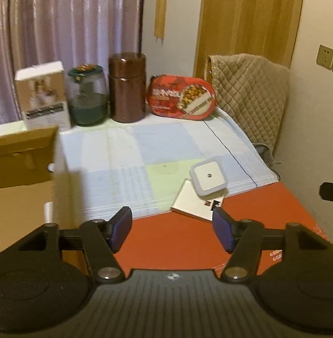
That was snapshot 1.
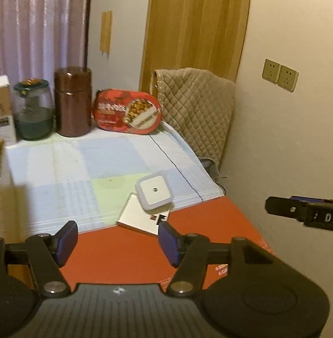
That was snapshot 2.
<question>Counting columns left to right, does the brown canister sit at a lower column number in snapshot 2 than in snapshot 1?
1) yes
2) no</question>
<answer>1</answer>
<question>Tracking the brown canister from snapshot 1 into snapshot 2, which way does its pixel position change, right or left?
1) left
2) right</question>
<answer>1</answer>
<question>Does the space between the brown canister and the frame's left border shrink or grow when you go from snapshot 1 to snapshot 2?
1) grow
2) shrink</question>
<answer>2</answer>
